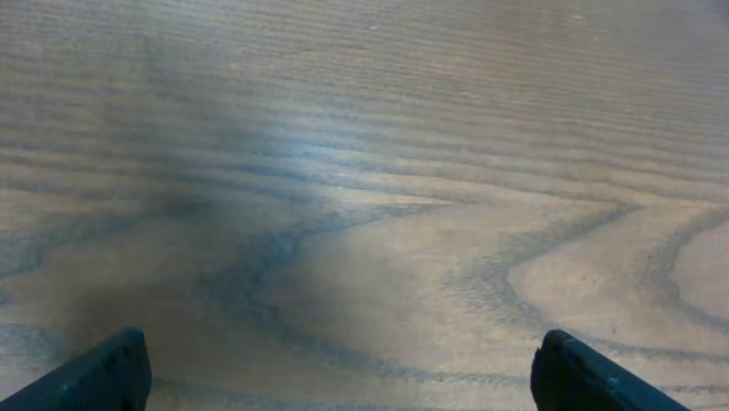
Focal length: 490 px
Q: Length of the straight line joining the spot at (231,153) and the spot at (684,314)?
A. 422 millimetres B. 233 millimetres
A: B
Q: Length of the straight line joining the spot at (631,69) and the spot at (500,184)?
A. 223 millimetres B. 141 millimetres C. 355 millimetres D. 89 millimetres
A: B
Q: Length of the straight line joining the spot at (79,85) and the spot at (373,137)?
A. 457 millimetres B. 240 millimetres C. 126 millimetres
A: C
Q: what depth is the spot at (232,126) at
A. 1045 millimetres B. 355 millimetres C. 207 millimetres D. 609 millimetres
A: C
